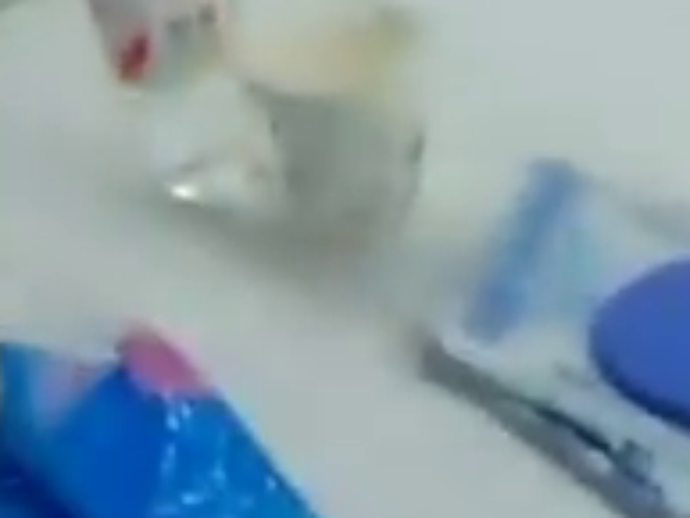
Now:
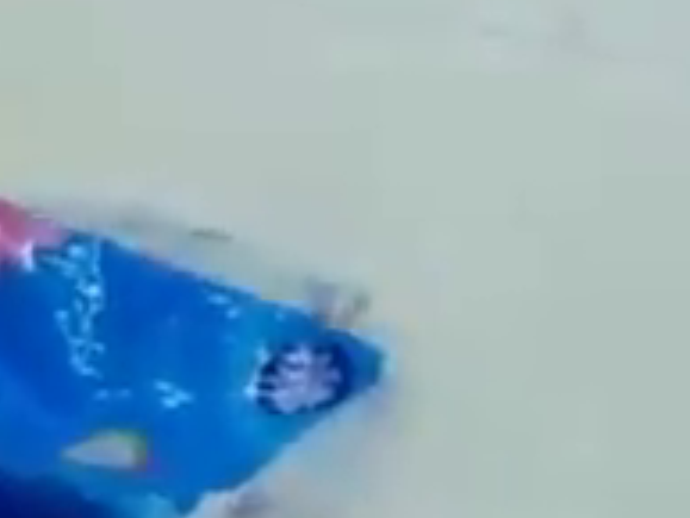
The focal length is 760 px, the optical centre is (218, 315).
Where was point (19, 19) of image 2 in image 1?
out of view
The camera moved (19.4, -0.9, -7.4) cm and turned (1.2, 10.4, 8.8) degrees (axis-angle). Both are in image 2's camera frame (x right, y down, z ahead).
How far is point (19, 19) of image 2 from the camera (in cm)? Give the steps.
Same point in image 1: out of view, so can't triangulate
Estimated depth ≈ 57.6 cm
